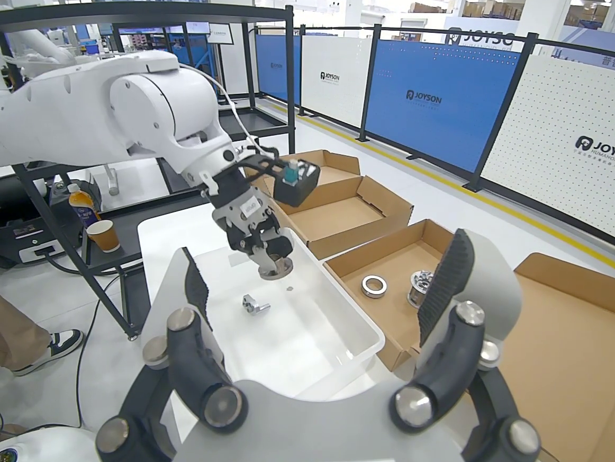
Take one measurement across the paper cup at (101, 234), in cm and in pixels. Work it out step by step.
True size ≈ 10.5 cm
Opposite edges: (97, 221), (108, 252)
Size in the image = sqrt((108 - 97)^2 + (252 - 221)^2) = 33 px
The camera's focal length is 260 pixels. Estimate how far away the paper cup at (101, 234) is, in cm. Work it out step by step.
Distance = focal length * true size / size in the image = 260 * 10.5 / 33 = 82.7 cm
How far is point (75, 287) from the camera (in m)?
1.050
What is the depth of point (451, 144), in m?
1.996
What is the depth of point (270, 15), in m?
0.646
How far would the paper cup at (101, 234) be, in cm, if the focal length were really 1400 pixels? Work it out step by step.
Distance = focal length * true size / size in the image = 1400 * 10.5 / 33 = 445.5 cm
